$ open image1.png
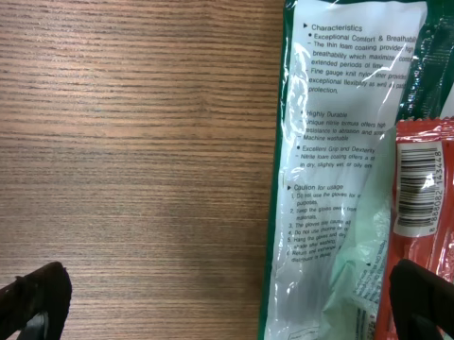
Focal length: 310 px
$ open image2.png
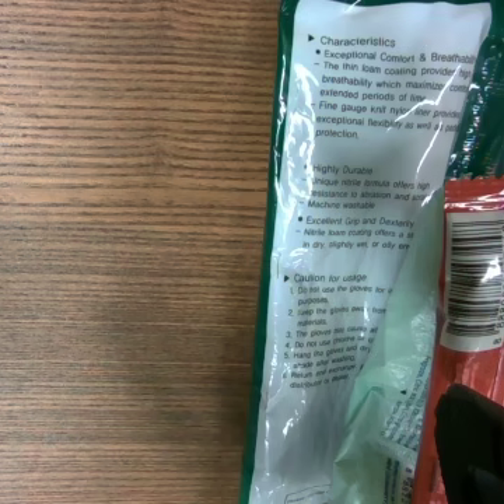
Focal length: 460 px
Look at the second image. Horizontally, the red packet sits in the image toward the right.
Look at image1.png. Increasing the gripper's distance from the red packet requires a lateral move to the left.
